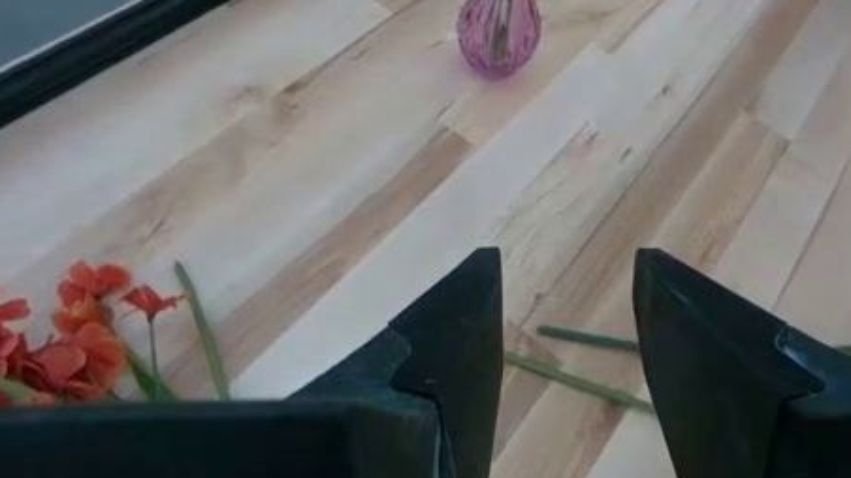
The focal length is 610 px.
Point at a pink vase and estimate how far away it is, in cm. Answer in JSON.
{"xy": [499, 14], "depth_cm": 41.5}
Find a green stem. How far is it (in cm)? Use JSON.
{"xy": [520, 362], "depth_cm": 34.8}
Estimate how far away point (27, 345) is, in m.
0.312
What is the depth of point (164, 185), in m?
0.373
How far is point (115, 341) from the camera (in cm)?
30.8
